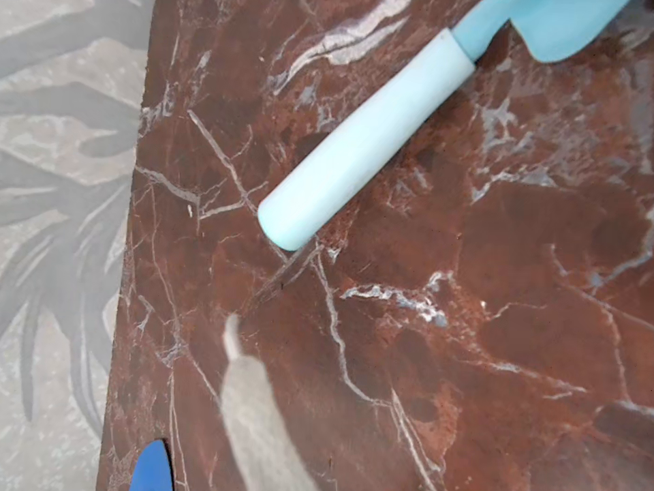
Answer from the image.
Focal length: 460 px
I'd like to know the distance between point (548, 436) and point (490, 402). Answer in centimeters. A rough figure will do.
They're about 2 cm apart.
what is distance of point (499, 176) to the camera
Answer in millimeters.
163 mm from the camera.
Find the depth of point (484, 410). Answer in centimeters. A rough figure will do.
Close to 16 cm.
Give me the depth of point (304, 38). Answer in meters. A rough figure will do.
Point (304, 38) sits about 0.24 m away.
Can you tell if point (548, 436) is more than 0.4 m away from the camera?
nope
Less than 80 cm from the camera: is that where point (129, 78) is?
yep
